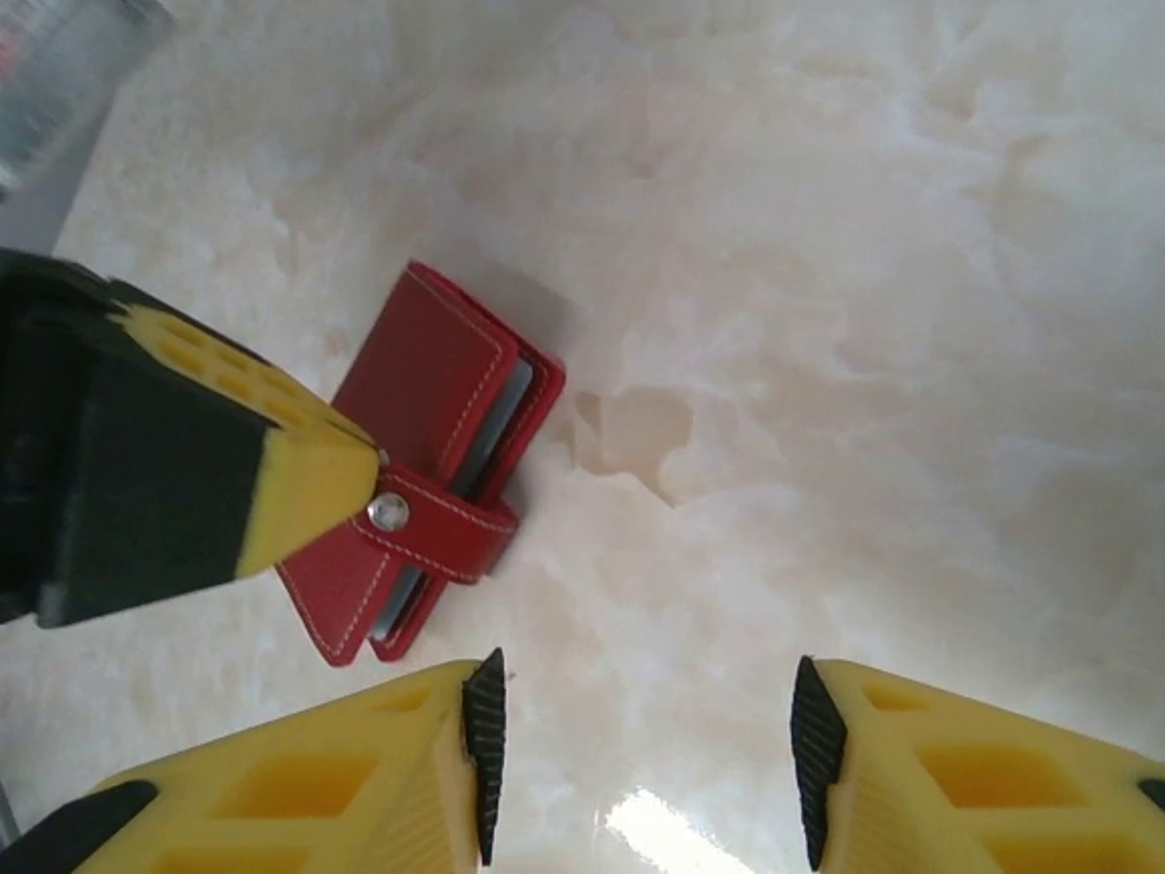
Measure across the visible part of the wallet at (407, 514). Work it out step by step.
Real size: about 9.7 cm
Endpoints: (366, 637), (479, 304)
Size in pixels = sqrt((479 - 366)^2 + (637 - 304)^2) = 352 px
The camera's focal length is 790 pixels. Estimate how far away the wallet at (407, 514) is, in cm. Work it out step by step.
Depth = focal length * real size / size in pixels = 790 * 9.7 / 352 = 21.8 cm
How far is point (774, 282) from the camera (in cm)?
19.2
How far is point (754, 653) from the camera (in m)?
0.17
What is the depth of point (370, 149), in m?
0.32
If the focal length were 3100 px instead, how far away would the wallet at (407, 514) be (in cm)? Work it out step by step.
Depth = focal length * real size / size in pixels = 3100 * 9.7 / 352 = 85.4 cm
